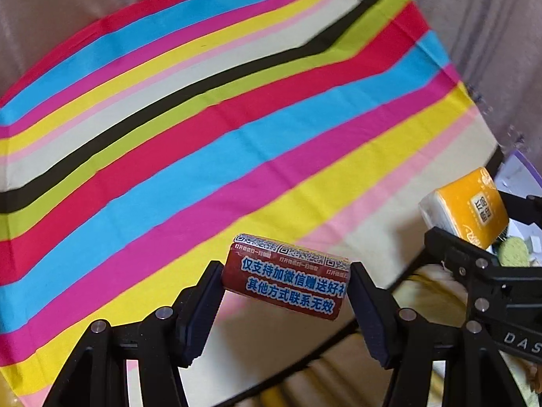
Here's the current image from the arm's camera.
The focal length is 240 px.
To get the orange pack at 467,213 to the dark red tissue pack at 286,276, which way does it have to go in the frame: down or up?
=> down
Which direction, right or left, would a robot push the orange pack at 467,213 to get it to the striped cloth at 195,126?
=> left
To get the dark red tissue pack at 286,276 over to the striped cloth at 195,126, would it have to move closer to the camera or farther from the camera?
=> farther
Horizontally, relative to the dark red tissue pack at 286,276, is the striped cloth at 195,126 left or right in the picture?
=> left
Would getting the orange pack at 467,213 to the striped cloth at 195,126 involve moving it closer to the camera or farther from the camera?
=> farther
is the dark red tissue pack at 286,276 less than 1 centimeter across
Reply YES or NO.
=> NO.
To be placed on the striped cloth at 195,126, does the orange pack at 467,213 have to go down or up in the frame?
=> up
